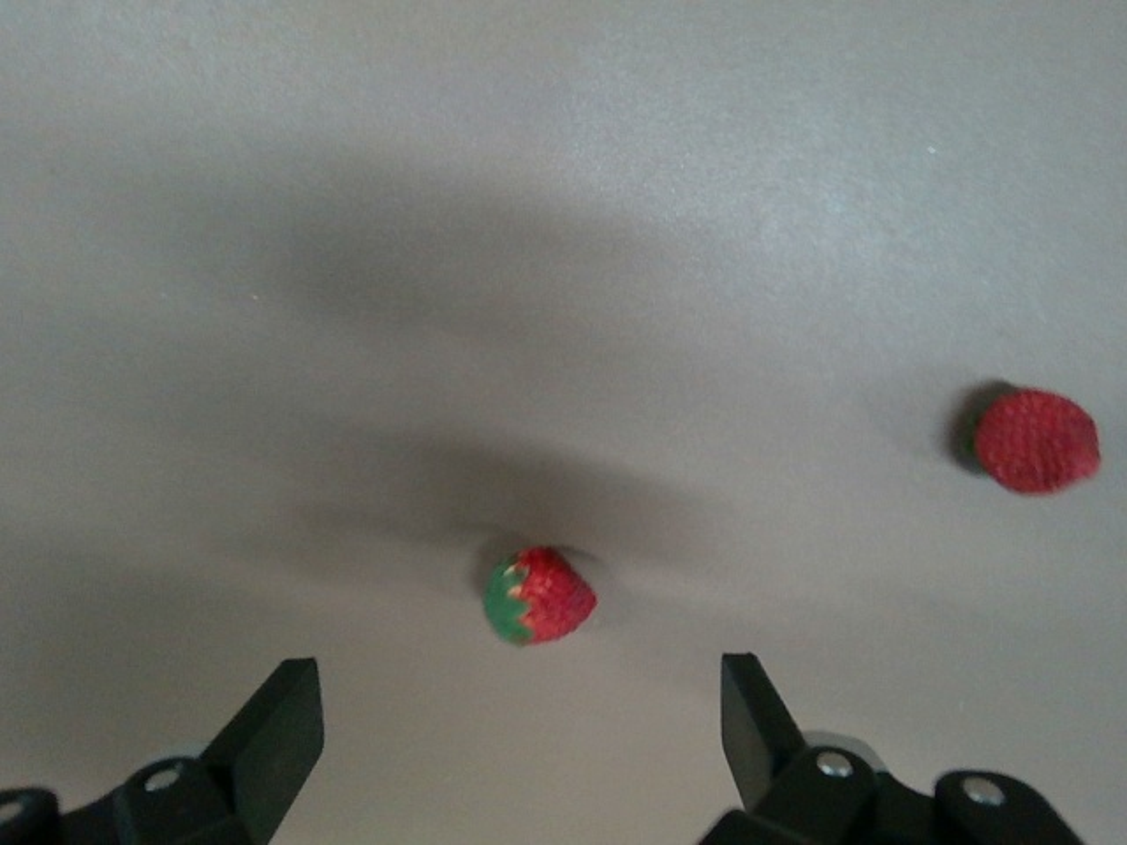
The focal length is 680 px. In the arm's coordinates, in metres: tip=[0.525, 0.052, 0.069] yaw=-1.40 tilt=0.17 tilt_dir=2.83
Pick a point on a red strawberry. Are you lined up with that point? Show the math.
Red strawberry: at (1034, 439)
Spot straight below the gripper: (546, 564)
Gap right in the picture ≈ 0.141 m
Gap up in the picture ≈ 0.045 m
Picture right, in the arm's axes = (cos(yaw), sin(yaw)) = (cos(-1.40), sin(-1.40)) = (0.170, -0.985)
Picture up, in the arm's axes = (-sin(yaw), cos(yaw)) = (0.985, 0.170)
Move = gap right × picture right + gap up × picture up = 0.141 × (0.170, -0.985) + 0.045 × (0.985, 0.170) = (0.068, -0.131) m
Target = tip + move = (0.525, 0.052) + (0.068, -0.131) = (0.593, -0.079) m
Distance to move = √(0.068² + (-0.131)²) = 0.148 m
Lined up (within 0.02 m)? 0.148 ≥ 0.02, so no
